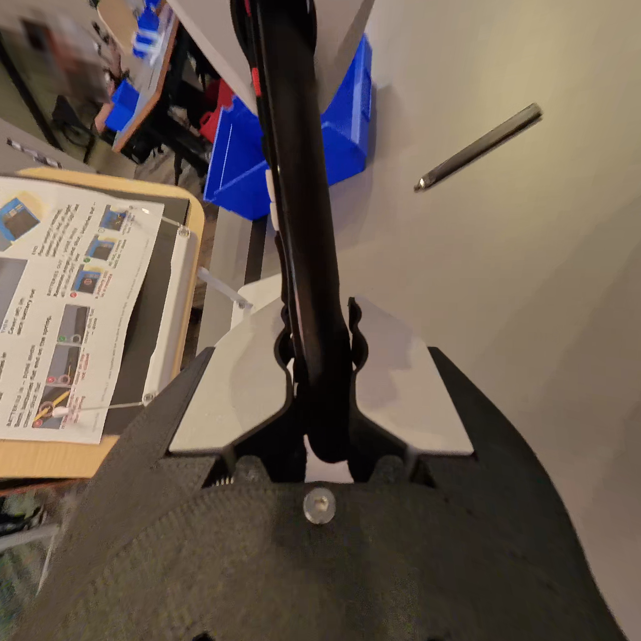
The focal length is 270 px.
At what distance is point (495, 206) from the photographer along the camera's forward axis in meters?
0.289

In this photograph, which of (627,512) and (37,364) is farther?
(37,364)

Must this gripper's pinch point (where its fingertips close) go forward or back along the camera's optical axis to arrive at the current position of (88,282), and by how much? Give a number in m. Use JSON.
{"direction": "forward", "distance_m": 0.156}

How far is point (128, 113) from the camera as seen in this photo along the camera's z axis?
194.3cm

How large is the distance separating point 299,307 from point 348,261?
1.047 feet

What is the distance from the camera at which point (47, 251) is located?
0.990 feet

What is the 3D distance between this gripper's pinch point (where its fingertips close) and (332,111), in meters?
0.507

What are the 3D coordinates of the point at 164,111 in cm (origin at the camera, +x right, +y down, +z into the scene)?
(-114.8, -153.9, 198.2)

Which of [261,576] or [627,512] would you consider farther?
[627,512]

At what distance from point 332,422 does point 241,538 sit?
0.170 ft

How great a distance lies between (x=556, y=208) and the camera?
25.5 cm

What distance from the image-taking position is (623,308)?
214 millimetres

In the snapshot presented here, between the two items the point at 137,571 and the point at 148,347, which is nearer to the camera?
the point at 137,571

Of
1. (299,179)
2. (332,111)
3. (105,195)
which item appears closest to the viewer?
(299,179)

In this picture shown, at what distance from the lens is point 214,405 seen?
2.84 inches

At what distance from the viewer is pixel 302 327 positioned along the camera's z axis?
8.6 cm

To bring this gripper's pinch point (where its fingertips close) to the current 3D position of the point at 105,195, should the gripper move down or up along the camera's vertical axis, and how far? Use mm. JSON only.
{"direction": "up", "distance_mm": 146}

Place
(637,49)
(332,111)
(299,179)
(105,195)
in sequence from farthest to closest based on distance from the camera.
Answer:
(332,111)
(105,195)
(637,49)
(299,179)

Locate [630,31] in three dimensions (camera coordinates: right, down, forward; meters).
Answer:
(0.291, -0.271, 0.252)

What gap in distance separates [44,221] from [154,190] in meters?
0.122

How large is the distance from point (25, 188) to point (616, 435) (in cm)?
63.2

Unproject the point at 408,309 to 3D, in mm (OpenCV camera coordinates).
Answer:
(105, -13, 320)

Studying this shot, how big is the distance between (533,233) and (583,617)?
307 mm

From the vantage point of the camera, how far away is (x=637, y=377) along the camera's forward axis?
0.660ft

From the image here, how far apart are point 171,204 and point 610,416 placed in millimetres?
490

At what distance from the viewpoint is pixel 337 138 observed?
1.142 ft

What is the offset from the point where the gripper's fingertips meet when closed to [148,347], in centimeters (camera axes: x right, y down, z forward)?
(-19.0, 4.0, 15.3)
